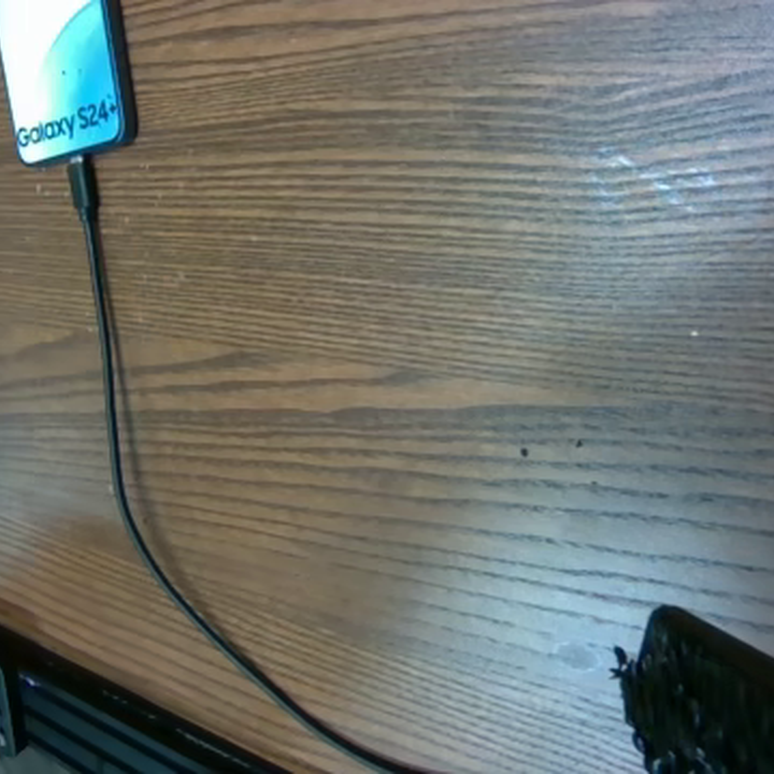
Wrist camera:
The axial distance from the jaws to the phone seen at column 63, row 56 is 10.1 inches.
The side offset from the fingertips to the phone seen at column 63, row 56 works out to 4.1 inches left.
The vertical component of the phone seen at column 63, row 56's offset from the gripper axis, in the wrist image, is 3.0 inches up.
